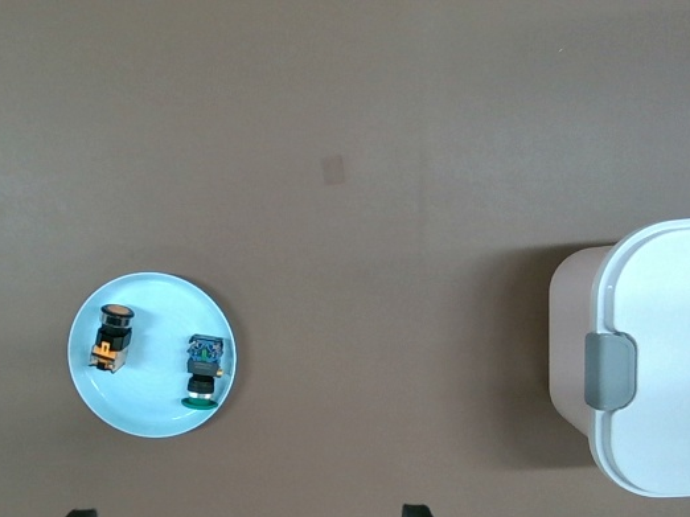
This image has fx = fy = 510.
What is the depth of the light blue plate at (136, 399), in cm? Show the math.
Real size ~ 18.6 cm
Edge pixels: (92, 295), (212, 415)
Size in the image = sqrt((212 - 92)**2 + (415 - 295)**2) = 170 px
Distance from the camera = focal length * real size / size in the image = 510 * 18.6 / 170 = 55.8 cm
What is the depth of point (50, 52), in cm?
53.3
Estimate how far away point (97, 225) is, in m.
0.558
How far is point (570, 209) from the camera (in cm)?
54.9
